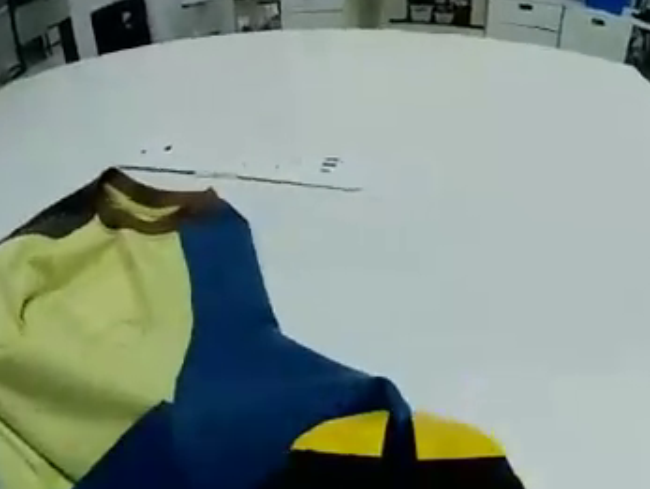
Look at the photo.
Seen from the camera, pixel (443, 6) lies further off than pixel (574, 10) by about 2307 mm.
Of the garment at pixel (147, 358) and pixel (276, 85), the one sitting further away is pixel (276, 85).
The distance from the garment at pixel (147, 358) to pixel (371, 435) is 168 mm.
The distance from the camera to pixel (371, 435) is 95 mm.
